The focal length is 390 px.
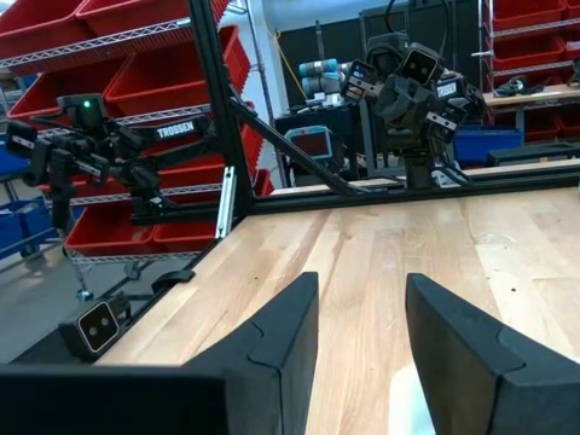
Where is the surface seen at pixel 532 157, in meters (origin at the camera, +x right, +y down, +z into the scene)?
(1.442, -0.356, 2.189)

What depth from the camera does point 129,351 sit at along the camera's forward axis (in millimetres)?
438

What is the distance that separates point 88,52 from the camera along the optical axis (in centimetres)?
190.3

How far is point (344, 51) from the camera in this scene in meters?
4.680

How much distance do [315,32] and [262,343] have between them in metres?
5.167

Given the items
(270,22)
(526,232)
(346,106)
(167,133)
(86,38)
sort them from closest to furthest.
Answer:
(526,232) < (167,133) < (86,38) < (346,106) < (270,22)

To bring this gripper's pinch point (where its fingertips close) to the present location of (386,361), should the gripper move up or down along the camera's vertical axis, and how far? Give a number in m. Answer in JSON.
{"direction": "down", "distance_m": 0.109}

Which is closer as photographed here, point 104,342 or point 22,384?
point 22,384

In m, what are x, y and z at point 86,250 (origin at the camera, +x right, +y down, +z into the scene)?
(-1.174, 0.194, 2.374)

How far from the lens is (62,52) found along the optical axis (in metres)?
1.920

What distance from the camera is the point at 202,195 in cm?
192.9

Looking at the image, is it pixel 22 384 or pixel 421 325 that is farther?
pixel 421 325

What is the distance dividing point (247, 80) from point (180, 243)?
954 mm

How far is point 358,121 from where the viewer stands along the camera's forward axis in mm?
2963

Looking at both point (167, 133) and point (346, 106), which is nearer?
point (167, 133)

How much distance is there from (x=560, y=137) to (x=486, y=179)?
331.7cm

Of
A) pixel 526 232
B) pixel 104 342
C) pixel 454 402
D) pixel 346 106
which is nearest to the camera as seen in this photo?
pixel 454 402

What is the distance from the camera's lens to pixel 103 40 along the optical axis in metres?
1.838

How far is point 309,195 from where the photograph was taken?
0.831 metres

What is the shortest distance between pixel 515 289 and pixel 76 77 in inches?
90.46

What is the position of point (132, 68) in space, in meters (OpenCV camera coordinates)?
(-0.752, -0.718, 1.955)

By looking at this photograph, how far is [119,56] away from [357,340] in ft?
6.502

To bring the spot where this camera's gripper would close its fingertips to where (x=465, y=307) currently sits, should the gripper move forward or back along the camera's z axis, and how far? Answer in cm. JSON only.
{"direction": "back", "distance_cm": 2.9}

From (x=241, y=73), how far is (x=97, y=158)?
1.306 metres

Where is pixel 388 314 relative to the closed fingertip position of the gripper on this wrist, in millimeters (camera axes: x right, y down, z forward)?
(83, 83, 295)

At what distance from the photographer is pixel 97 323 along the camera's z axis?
442mm

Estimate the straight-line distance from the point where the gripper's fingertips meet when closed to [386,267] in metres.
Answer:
0.410
